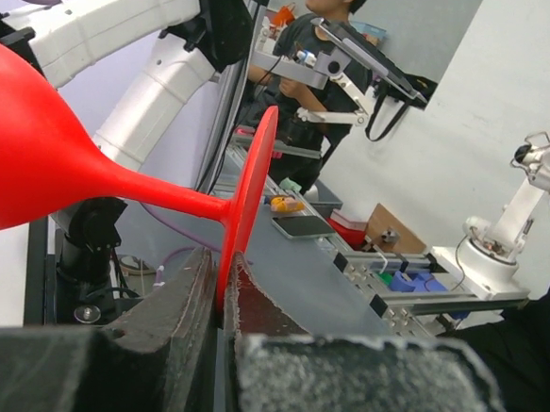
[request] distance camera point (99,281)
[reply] 0.509 metres
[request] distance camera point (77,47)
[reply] 0.342 metres
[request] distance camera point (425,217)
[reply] 2.503 metres
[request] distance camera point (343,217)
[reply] 2.950 metres
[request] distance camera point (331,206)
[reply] 2.915 metres
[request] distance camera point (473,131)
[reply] 2.261 metres
